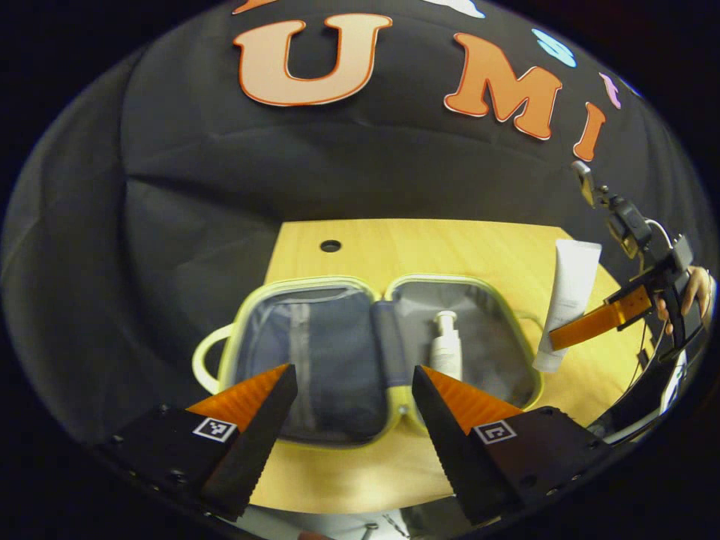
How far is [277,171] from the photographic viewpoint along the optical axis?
0.510 meters

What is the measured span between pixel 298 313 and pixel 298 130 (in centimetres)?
43.5

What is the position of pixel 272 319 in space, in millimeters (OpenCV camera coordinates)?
(-156, 99, 399)

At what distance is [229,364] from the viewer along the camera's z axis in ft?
0.937

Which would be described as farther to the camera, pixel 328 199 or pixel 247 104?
pixel 328 199

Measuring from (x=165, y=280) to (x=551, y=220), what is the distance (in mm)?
1459

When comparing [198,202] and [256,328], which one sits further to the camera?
[198,202]

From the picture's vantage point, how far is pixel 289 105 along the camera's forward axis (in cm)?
37.4

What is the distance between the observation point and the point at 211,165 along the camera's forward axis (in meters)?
0.467

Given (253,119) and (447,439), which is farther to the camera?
(253,119)

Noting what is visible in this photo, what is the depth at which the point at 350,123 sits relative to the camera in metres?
0.430

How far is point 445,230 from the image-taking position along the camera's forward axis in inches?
28.00

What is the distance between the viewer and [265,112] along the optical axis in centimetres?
37.6

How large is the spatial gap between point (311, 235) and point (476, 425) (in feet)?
2.193

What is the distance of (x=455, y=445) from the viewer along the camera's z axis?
0.069 metres

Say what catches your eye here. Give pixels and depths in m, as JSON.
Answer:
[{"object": "pump bottle", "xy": [446, 346], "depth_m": 0.328}]

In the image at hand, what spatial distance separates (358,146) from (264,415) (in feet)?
1.840

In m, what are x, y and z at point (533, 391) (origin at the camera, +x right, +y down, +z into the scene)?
(0.266, 0.206, 0.248)
